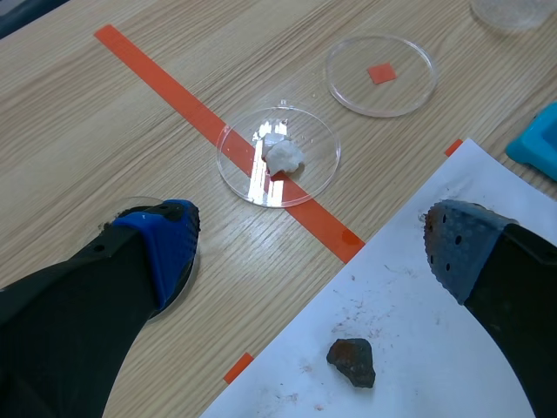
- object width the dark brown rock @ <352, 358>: 23 mm
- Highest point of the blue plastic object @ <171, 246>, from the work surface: 135 mm
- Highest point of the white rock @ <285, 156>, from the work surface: 17 mm
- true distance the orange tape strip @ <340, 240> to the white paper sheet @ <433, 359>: 89 mm
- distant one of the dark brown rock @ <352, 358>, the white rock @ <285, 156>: the white rock
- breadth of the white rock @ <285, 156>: 27 mm
